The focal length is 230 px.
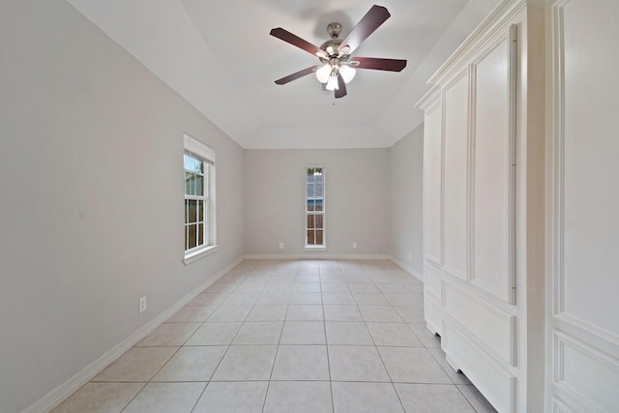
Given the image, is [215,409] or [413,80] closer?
[215,409]

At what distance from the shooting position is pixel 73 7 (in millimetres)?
1422

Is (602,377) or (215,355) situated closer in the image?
(602,377)

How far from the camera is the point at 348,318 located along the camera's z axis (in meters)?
2.37

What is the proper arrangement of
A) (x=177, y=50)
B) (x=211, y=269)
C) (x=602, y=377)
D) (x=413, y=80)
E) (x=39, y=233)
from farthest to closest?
(x=211, y=269), (x=413, y=80), (x=177, y=50), (x=39, y=233), (x=602, y=377)

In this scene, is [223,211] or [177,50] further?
[223,211]

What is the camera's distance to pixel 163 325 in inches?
87.4

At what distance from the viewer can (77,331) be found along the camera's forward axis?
1.44m

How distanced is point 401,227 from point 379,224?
663mm

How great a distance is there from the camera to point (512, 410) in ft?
3.70

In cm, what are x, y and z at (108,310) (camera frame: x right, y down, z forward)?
(-145, 76, 167)

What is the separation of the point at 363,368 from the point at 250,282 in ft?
7.32

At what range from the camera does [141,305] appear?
200cm

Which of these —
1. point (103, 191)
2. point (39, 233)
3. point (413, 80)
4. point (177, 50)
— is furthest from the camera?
point (413, 80)

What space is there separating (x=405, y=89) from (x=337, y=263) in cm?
321

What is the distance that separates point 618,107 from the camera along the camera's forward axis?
2.64ft

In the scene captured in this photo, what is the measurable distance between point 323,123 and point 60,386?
438 centimetres

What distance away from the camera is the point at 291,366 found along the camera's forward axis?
5.42 feet

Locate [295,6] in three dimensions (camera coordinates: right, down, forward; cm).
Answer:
(-11, -160, 184)

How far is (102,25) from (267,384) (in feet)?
8.73

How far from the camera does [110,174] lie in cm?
169

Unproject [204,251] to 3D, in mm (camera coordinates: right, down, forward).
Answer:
(-1451, 629, 3182)

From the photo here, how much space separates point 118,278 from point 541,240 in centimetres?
263
